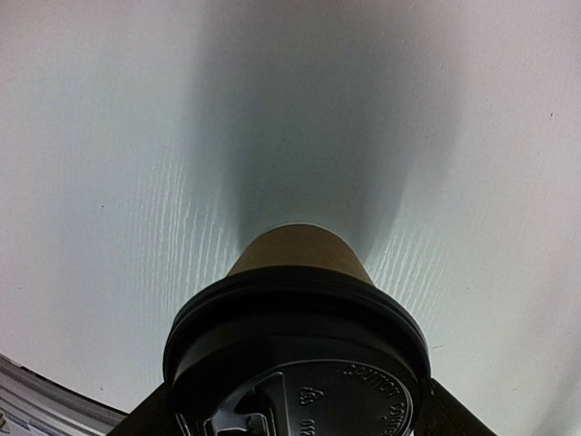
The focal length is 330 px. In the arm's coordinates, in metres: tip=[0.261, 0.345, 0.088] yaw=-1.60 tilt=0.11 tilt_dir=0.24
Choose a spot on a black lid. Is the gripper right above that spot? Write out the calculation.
Black lid: at (294, 364)
Going straight down, the gripper lands at: (299, 401)
Error right in the image ≈ -0.001 m
Error up in the image ≈ 0.025 m
Image right, in the arm's axes = (cos(yaw), sin(yaw)) = (cos(-1.60), sin(-1.60)) = (-0.029, -1.000)
Image up, in the arm's axes = (-sin(yaw), cos(yaw)) = (1.000, -0.029)
Move = error right × image right + error up × image up = -0.001 × (-0.029, -1.000) + 0.025 × (1.000, -0.029) = (0.025, 0.000) m
New position = tip + move = (0.261, 0.345) + (0.025, 0.000) = (0.286, 0.345) m
Distance to move = √(0.025² + 0.000²) = 0.025 m
Lined up (within 0.02 m)? 0.025 ≥ 0.02, so no
